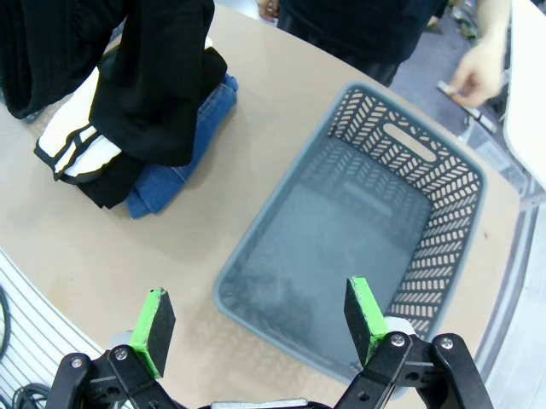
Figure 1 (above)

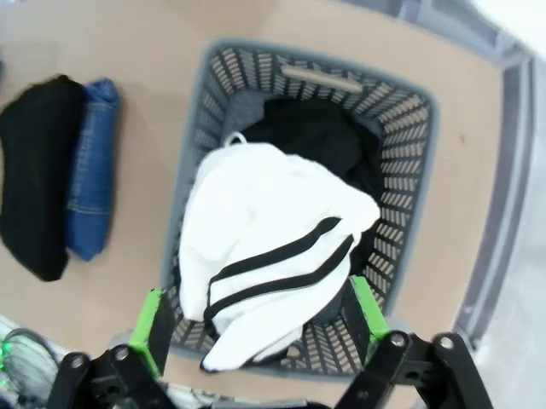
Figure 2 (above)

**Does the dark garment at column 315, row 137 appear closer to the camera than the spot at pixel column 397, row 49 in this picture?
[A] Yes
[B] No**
[A]

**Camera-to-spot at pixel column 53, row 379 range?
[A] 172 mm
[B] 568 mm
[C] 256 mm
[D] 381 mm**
[B]

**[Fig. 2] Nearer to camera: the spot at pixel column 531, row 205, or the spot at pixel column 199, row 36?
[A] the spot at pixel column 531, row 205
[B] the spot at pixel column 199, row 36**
[B]

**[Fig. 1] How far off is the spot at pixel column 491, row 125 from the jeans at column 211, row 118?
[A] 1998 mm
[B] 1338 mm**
[A]

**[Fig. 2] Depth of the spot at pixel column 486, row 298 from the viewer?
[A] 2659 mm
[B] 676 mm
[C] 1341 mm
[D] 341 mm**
[C]

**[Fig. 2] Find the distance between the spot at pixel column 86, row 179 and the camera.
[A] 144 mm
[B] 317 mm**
[B]

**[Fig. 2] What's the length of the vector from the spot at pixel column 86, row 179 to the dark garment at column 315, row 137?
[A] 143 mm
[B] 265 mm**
[B]

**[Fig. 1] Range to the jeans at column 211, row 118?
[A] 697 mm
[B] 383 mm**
[B]

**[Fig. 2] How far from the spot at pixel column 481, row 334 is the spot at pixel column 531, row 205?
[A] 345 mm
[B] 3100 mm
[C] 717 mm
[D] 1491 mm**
[C]

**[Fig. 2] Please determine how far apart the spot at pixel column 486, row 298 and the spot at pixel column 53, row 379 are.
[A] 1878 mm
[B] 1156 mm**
[A]

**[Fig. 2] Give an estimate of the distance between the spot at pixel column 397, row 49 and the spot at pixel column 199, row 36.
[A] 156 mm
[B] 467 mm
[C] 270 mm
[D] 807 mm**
[C]

